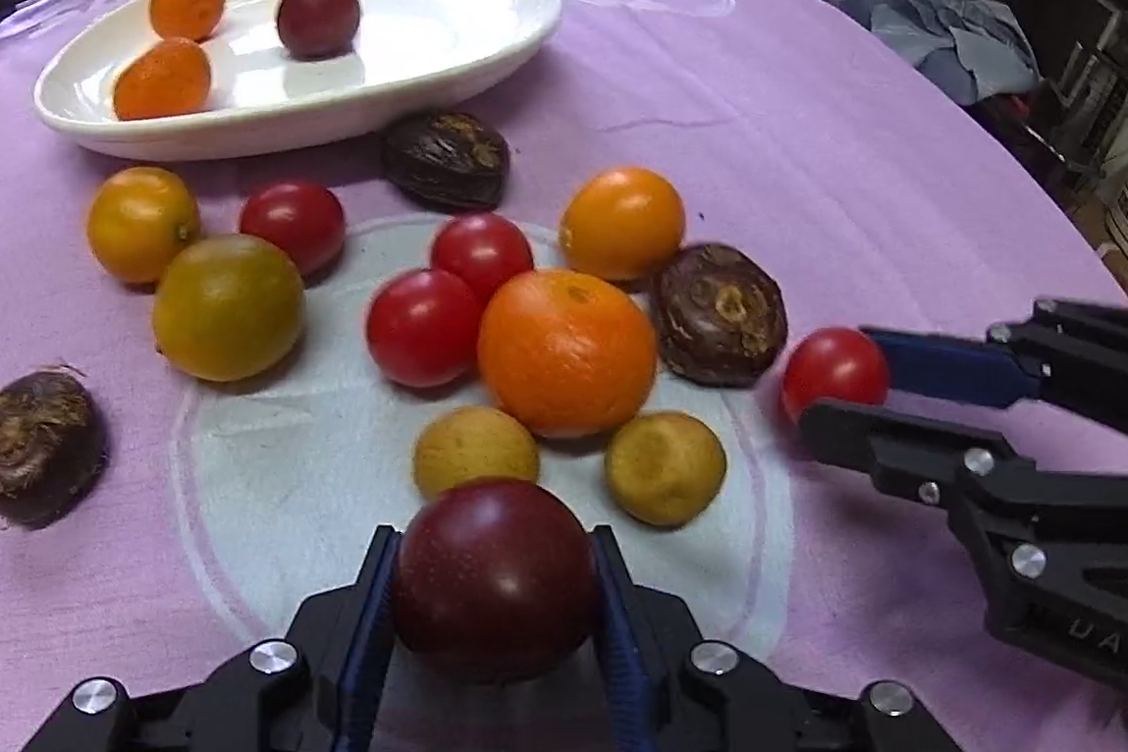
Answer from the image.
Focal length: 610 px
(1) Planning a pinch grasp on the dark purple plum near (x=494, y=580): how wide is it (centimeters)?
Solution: 3.4
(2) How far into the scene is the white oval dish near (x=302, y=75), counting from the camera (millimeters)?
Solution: 235
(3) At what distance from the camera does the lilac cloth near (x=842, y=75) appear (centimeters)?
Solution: 31.1
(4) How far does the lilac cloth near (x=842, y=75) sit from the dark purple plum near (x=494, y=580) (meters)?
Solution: 0.403
